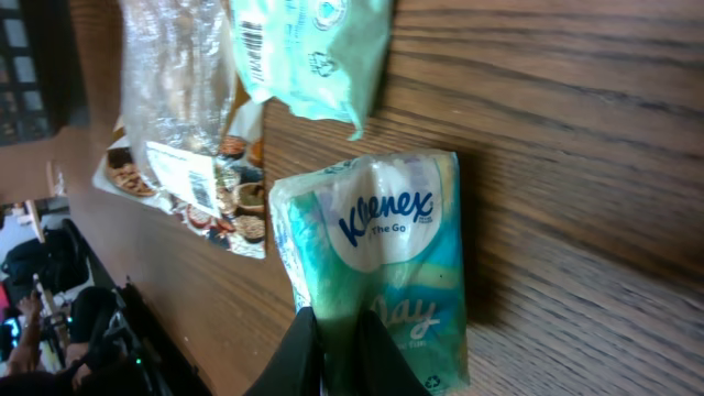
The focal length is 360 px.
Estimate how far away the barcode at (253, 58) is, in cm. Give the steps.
Physical size ~ 2.2 cm
Edges: (250, 22), (255, 79)
Size in the image = sqrt((255 - 250)**2 + (79 - 22)**2) = 57 px
Distance = focal length * physical size / size in the image = 360 * 2.2 / 57 = 13.9 cm
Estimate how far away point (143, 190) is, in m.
0.258
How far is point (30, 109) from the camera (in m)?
0.404
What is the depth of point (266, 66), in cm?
14.4
